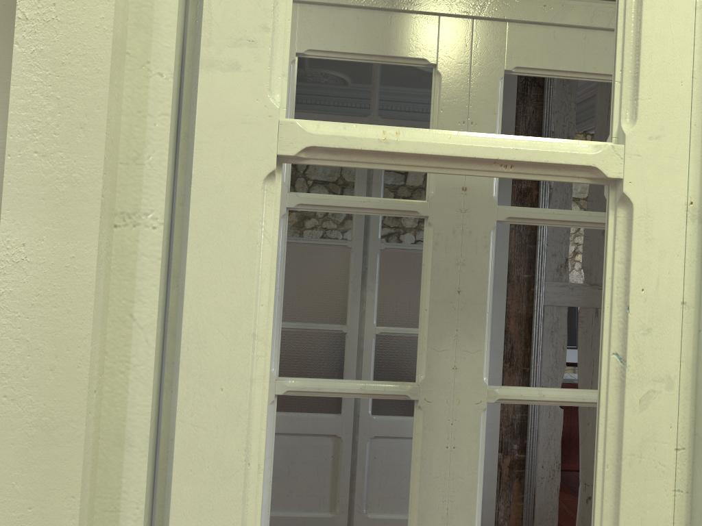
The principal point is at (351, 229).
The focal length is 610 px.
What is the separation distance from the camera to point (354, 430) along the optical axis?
295 centimetres

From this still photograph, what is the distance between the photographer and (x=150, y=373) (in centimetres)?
56

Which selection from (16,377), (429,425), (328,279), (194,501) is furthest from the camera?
(328,279)

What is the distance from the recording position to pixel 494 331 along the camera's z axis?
301 cm

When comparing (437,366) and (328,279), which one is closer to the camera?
(437,366)

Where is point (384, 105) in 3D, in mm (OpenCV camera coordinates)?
(167, -612, 2993)

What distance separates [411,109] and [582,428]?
1.81 m

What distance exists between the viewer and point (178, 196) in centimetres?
58

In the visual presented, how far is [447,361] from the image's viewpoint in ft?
4.74

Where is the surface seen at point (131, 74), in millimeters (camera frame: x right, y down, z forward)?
(-202, -143, 561)

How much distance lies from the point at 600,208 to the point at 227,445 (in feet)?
9.47

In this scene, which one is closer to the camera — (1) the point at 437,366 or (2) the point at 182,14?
(2) the point at 182,14

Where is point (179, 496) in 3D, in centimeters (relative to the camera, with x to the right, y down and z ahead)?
(-16, 24, 55)

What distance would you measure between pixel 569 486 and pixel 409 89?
2869 mm

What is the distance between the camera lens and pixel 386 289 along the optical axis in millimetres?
2968

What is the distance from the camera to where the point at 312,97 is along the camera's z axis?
296 centimetres

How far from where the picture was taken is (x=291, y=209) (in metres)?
1.44

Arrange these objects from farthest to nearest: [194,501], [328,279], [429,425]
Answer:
[328,279]
[429,425]
[194,501]

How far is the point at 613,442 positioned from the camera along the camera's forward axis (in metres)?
0.60

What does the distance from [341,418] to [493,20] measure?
81.3 inches

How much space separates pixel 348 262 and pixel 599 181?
7.79ft

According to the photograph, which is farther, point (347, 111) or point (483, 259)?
point (347, 111)

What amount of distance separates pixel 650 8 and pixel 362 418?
2.60 metres
